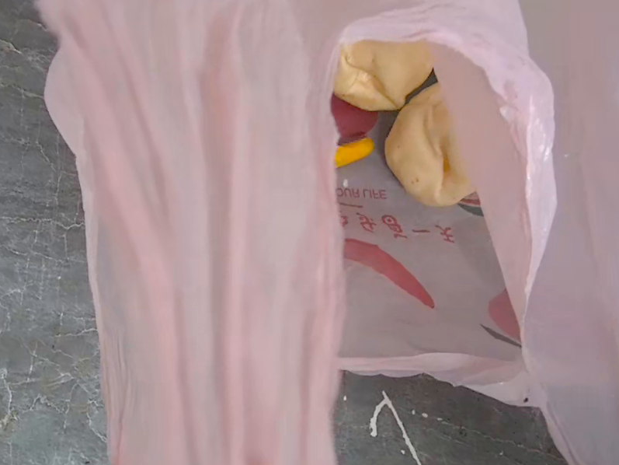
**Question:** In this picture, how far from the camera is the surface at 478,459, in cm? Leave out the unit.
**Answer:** 34.7

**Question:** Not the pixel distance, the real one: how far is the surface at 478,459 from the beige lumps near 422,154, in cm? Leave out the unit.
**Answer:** 17.2

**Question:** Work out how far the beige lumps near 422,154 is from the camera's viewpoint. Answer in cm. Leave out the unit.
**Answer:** 34.2

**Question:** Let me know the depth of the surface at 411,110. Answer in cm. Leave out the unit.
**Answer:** 34.7

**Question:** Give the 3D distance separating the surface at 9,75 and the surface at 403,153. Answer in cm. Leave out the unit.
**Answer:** 23.9

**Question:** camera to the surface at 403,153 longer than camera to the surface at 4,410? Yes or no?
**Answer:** yes

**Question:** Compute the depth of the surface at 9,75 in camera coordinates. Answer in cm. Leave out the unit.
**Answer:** 28.2

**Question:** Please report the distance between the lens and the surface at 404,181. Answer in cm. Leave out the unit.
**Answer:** 35.5

